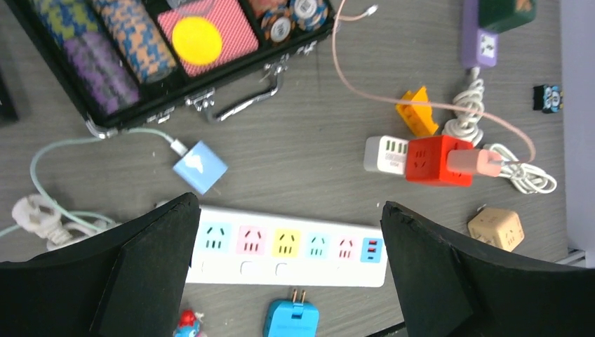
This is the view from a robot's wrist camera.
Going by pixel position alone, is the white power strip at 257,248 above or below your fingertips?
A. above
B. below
B

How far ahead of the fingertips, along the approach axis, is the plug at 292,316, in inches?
0.8 inches.

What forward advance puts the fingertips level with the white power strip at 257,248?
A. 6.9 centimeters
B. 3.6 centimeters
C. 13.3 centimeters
A

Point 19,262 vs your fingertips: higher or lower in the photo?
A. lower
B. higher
A

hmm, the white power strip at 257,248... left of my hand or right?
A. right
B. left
B

